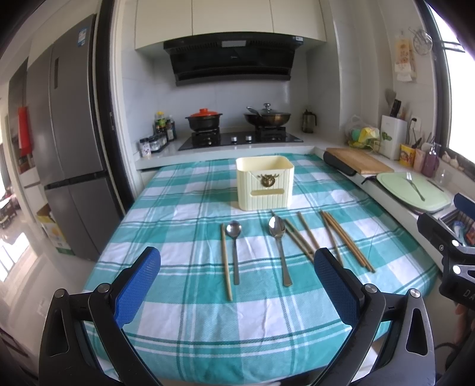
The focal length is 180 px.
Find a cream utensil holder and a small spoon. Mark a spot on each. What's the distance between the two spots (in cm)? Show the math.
Cream utensil holder: at (264, 178), depth ≈ 48.8 cm
Small spoon: at (276, 223), depth ≈ 45.0 cm
Offset in the image plane ≈ 11.6 cm
Depth offset = 48.8 - 45.0 = 3.8 cm
Total distance = √(offset in the image plane² + depth offset²) = √(11.6² + 3.8²) = 12.2 cm
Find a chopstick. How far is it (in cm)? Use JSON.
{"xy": [223, 236], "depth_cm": 44.3}
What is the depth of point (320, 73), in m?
1.026
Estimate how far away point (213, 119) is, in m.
1.097
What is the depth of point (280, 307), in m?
0.266
